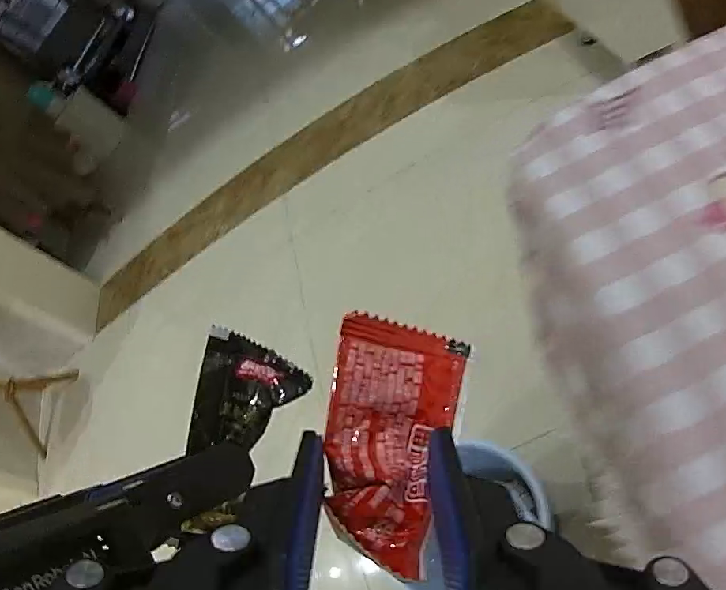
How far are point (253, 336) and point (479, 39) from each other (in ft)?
3.75

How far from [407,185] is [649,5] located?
30.74 inches

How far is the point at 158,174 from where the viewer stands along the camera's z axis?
2114mm

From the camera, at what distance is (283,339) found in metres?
1.22

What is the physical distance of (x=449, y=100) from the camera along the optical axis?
1.30 m

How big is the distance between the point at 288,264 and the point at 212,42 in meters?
2.17

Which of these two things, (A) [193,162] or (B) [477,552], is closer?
(B) [477,552]

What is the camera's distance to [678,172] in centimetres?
16.6

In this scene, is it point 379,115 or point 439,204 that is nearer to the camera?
point 439,204

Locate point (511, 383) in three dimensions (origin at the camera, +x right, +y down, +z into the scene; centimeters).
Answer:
(28.0, 16.5, 87.6)

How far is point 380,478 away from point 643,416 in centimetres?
9.6

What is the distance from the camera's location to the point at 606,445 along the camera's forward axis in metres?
0.19

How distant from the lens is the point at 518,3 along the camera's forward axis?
1.37 metres

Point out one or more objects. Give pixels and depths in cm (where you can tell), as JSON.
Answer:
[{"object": "blue bin", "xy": [525, 490]}, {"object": "crumpled red packet", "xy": [395, 411], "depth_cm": 11.9}, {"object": "black packet", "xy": [245, 394], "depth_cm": 17.8}]

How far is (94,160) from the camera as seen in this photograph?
2519 millimetres

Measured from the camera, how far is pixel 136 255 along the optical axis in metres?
1.88

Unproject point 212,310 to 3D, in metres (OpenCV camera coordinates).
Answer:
(-0.455, 0.042, 1.428)

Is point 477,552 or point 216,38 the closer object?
point 477,552
